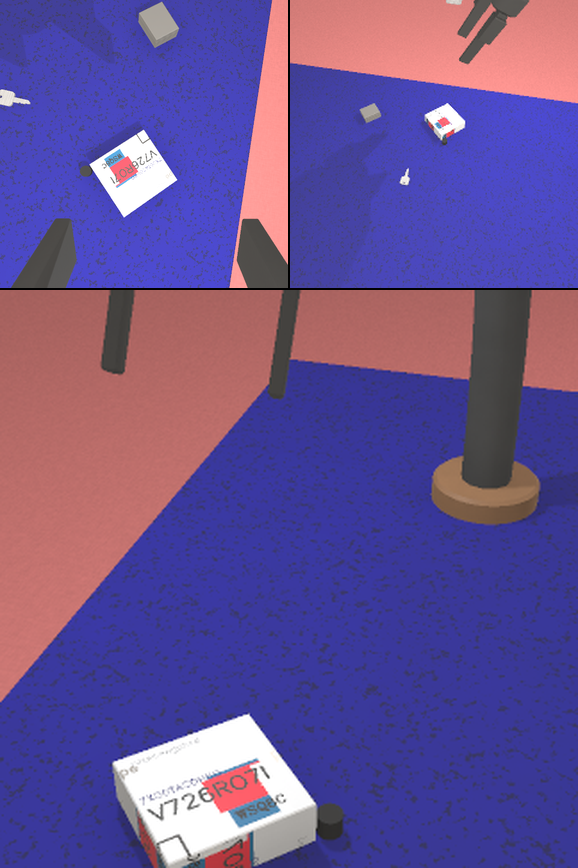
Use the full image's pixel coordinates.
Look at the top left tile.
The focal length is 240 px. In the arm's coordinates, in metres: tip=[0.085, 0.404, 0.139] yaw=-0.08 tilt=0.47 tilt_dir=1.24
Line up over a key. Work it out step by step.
Key: pixel (9, 98)
Where the gripper would land: (135, 194)
Gap right in the picture ~ -0.174 m
Gap up in the picture ~ 0.131 m
Picture right, in the arm's axes = (cos(yaw), sin(yaw)) = (cos(-0.08), sin(-0.08)) = (0.997, -0.080)
Picture up, in the arm's axes = (-sin(yaw), cos(yaw)) = (0.080, 0.997)
Move = gap right * picture right + gap up * picture up = -0.174 * (0.997, -0.080) + 0.131 * (0.080, 0.997) = (-0.163, 0.145) m
Goal = tip + move = (0.085, 0.404) + (-0.163, 0.145) = (-0.078, 0.549) m
Length of the move = sqrt((-0.163)**2 + 0.145**2) = 0.218 m
Lined up before moving (within 0.02 m)? 0.218 >= 0.02, so no
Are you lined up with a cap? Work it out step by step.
Cap: pixel (85, 171)
Where the gripper would land: (135, 194)
Gap right in the picture ~ -0.066 m
Gap up in the picture ~ 0.031 m
Picture right, in the arm's axes = (cos(yaw), sin(yaw)) = (cos(-0.08), sin(-0.08)) = (0.997, -0.080)
Picture up, in the arm's axes = (-sin(yaw), cos(yaw)) = (0.080, 0.997)
Move = gap right * picture right + gap up * picture up = -0.066 * (0.997, -0.080) + 0.031 * (0.080, 0.997) = (-0.063, 0.036) m
Goal = tip + move = (0.085, 0.404) + (-0.063, 0.036) = (0.022, 0.440) m
Length of the move = sqrt((-0.063)**2 + 0.036**2) = 0.073 m
Lined up (within 0.02 m)? 0.073 >= 0.02, so no
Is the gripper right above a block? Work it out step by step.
Block: pixel (158, 24)
Where the gripper would land: (135, 194)
Gap right in the picture ~ 0.031 m
Gap up in the picture ~ 0.242 m
Picture right, in the arm's axes = (cos(yaw), sin(yaw)) = (cos(-0.08), sin(-0.08)) = (0.997, -0.080)
Picture up, in the arm's axes = (-sin(yaw), cos(yaw)) = (0.080, 0.997)
Move = gap right * picture right + gap up * picture up = 0.031 * (0.997, -0.080) + 0.242 * (0.080, 0.997) = (0.050, 0.239) m
Goal = tip + move = (0.085, 0.404) + (0.050, 0.239) = (0.135, 0.643) m
Length of the move = sqrt(0.050**2 + 0.239**2) = 0.244 m
Lined up (within 0.02 m)? 0.244 >= 0.02, so no
